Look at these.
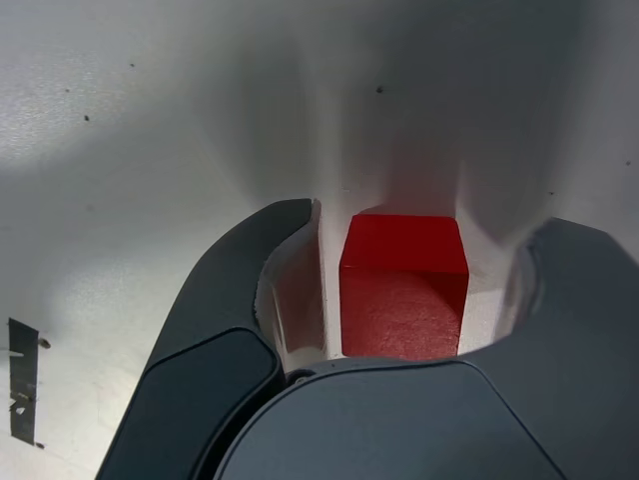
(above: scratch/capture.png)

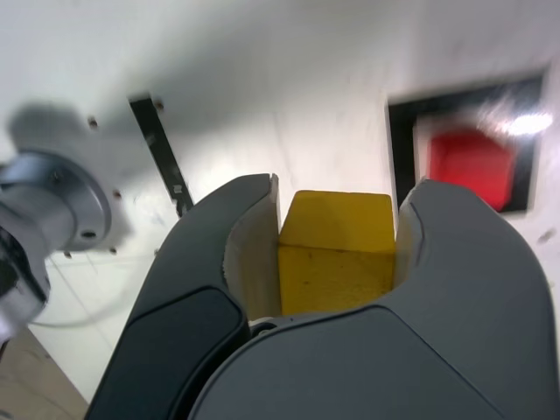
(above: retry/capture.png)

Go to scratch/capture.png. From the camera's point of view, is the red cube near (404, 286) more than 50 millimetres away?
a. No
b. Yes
b
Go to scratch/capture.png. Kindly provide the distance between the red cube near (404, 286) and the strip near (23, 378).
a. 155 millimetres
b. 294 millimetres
b
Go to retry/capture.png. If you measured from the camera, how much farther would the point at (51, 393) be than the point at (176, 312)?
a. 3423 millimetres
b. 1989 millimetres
b
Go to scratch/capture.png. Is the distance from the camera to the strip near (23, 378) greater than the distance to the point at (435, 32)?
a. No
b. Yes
b
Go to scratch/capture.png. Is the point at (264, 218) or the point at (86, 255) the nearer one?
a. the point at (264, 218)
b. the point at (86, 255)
a
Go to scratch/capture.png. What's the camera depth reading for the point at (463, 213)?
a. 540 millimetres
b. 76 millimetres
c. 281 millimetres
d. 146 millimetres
d
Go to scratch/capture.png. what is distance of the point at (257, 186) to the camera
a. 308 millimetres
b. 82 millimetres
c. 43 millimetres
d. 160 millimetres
d
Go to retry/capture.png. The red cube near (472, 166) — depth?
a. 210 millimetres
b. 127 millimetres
a
